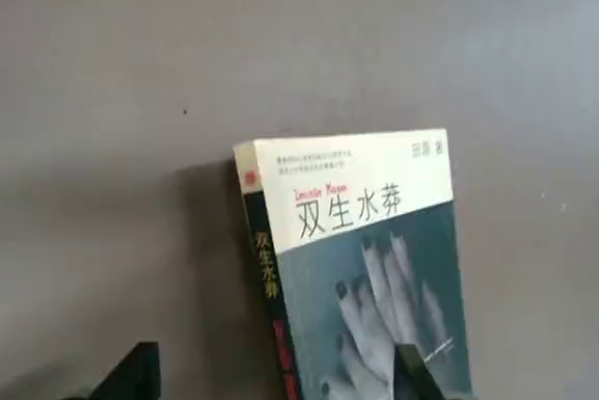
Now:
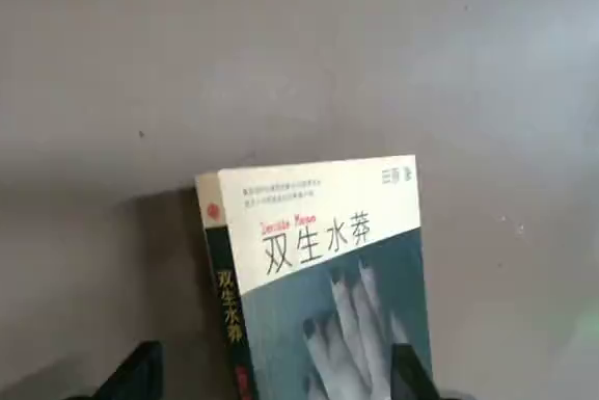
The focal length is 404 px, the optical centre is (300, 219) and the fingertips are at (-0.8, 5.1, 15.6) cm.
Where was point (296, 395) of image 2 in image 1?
[329, 351]
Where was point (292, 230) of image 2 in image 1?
[324, 197]
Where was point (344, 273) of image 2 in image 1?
[375, 241]
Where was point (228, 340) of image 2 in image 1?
[266, 296]
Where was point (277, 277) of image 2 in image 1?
[310, 241]
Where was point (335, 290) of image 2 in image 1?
[367, 256]
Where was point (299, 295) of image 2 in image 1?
[331, 259]
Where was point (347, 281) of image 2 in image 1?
[378, 248]
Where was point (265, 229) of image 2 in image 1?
[298, 195]
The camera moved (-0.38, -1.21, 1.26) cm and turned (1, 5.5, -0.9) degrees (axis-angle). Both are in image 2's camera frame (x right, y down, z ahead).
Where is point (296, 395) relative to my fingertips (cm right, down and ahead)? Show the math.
Same point in image 1: (329, 351)
Lens distortion: small
With the camera's turn undone = (329, 351) rotated by (-1, -5.5, 0.9) degrees = (288, 359)
Parallax in y = 359 - 395 = -36 px
Pixels from centre = 359 - 219 = 140 px
Depth = (focal length * move down - pixels from centre * move ahead) / parallax = (404 * (-1.21) - 140 * 1.26) / (-36) = (-488.84 - 176.4) / (-36) = -665.24 / (-36) = 18.5 cm
Right of the camera = (x - centre x) * depth / focal length = (296 - 300) * 18.5 / 404 = -0.2 cm
Down from the camera = (y - centre y) * depth / focal length = (395 - 219) * 18.5 / 404 = 8.1 cm
Offset = (right, down, depth) - fingertips = (-0.2, 8.1, 18.5) - (-0.8, 5.1, 15.6) = (0.6, 3.0, 2.9) cm
Between the fingers? no
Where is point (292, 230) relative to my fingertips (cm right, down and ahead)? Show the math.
Same point in image 1: (324, 197)
Lens distortion: small
With the camera's turn undone = (324, 197) rotated by (-1, -5.5, 0.9) degrees = (285, 204)
Parallax in y = 204 - 230 = -26 px
Pixels from centre = 204 - 219 = -15 px
Depth = (focal length * move down - pixels from centre * move ahead) / parallax = (404 * (-1.21) - (-15) * 1.26) / (-26) = (-488.84 - (-18.9)) / (-26) = -469.94 / (-26) = 18.1 cm
Right of the camera = (x - centre x) * depth / focal length = (292 - 300) * 18.1 / 404 = -0.4 cm
Down from the camera = (y - centre y) * depth / focal length = (230 - 219) * 18.1 / 404 = 0.5 cm
Offset = (right, down, depth) - fingertips = (-0.4, 0.5, 18.1) - (-0.8, 5.1, 15.6) = (0.4, -4.6, 2.5) cm
Between the fingers? no
